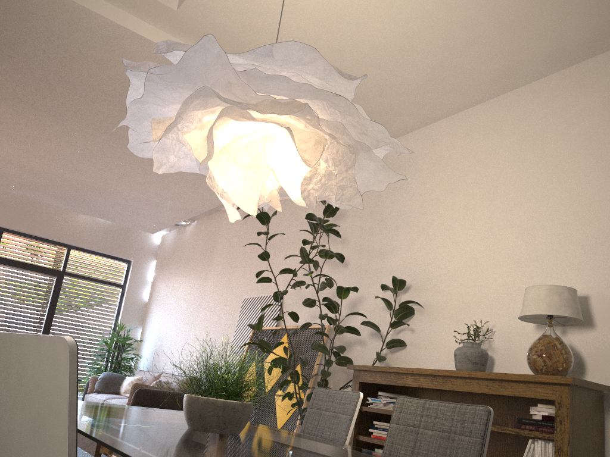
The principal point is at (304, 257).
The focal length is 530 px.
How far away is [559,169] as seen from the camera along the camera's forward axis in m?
3.88

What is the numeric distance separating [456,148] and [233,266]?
3.92m

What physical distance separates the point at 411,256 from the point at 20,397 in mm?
4135

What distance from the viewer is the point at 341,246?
226 inches

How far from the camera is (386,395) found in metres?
4.39

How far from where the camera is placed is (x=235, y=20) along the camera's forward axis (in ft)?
13.2

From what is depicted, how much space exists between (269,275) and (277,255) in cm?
28

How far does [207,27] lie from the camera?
13.6 feet

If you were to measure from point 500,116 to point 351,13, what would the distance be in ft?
5.16

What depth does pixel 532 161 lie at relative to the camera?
4083 mm

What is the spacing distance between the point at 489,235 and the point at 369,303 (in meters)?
1.40

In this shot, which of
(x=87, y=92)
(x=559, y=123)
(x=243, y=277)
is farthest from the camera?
(x=243, y=277)

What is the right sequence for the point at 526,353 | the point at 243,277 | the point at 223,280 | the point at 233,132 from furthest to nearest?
the point at 223,280 > the point at 243,277 > the point at 526,353 > the point at 233,132

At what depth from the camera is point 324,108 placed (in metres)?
1.86

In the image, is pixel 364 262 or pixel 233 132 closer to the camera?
pixel 233 132

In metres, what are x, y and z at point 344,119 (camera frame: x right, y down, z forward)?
(0.14, -0.49, 1.87)

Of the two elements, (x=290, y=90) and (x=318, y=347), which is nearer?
(x=290, y=90)

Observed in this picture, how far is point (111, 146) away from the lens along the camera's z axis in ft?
20.7

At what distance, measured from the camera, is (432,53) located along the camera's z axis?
13.4 ft

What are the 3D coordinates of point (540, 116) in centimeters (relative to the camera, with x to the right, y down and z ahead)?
(184, -111, 413)

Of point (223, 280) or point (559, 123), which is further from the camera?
point (223, 280)

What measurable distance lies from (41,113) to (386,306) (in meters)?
4.23

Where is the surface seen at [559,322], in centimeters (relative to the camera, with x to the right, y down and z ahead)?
(169, 43, 350)
